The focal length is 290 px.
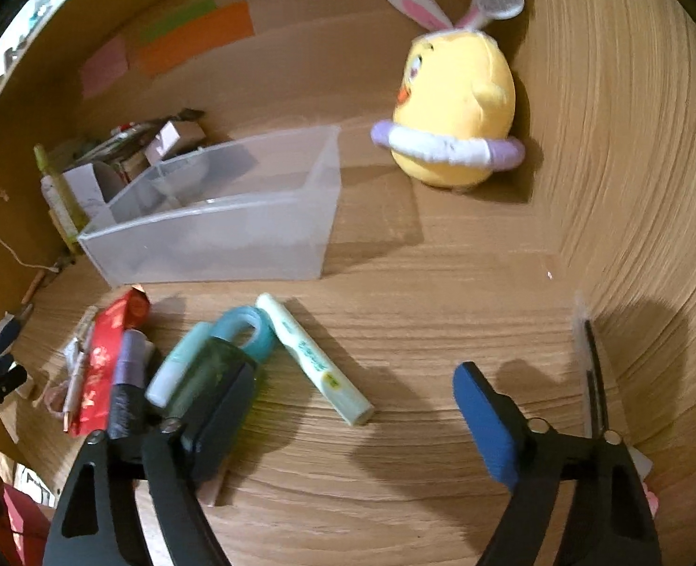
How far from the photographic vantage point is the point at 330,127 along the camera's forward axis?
273 mm

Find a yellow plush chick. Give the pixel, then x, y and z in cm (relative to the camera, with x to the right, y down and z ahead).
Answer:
(456,106), at (9.1, -15.1, 20.1)

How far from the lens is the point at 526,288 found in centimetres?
18.5

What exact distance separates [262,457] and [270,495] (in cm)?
2.2

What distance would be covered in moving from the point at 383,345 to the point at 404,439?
0.059 meters

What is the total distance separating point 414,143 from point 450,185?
2.96 inches

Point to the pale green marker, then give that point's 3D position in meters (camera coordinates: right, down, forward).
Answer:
[316, 360], at (-0.017, 0.041, 0.151)

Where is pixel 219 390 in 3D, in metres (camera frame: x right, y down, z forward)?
(-0.040, 0.033, 0.080)

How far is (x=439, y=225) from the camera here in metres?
0.248

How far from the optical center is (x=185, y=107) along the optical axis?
34.6cm

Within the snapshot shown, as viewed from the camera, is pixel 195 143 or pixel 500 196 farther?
pixel 195 143

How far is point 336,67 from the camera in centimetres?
30.6

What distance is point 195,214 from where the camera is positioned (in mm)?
176

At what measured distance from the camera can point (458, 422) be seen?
5.08 inches

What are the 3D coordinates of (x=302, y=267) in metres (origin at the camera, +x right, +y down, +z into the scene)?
(-0.034, -0.011, 0.211)

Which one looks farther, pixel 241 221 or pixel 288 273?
pixel 288 273

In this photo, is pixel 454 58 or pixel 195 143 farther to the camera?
pixel 195 143

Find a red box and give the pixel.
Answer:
(104,355)

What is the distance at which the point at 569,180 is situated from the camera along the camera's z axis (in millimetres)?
175

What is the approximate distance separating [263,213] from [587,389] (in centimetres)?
23.1
